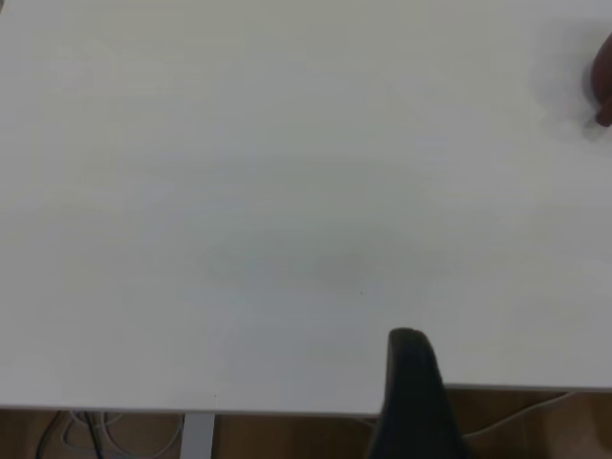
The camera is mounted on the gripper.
Input: Estimate the distance from the camera to the table leg. Not visible? Then just say "NOT_FOUND".
Output: 1.115 meters.
